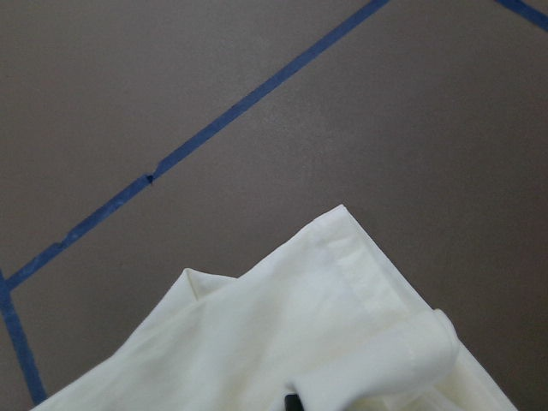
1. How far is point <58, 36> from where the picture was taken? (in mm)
359 mm
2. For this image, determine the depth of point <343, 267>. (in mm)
221 mm
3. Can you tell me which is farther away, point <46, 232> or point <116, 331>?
point <46, 232>
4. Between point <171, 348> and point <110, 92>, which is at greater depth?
point <110, 92>
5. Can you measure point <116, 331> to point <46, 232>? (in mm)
95 mm
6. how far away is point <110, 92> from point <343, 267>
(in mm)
232 mm
